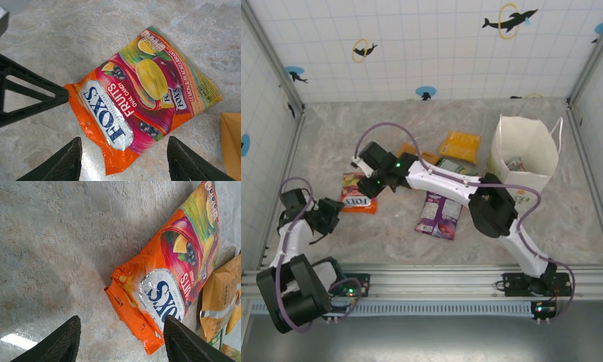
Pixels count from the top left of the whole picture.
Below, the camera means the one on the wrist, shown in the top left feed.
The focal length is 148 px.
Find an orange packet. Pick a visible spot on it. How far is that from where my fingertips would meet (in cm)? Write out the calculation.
Where the fingertips would meet: pixel (125, 144), depth ≈ 9.5 cm
Orange packet: pixel (139, 101), depth ≈ 17.7 cm
Forward = object depth - fingertip depth = 17.7 - 9.5 = 8.2 cm
Right of the fingertips ≈ 1.9 cm
Down from the fingertips ≈ -2.1 cm
Distance = √(forward² + right² + down²) = √(8.2² + 1.9² + (-2.1)²) = 8.7 cm
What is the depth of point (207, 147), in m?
0.18
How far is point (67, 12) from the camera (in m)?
0.27
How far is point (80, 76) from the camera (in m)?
0.23
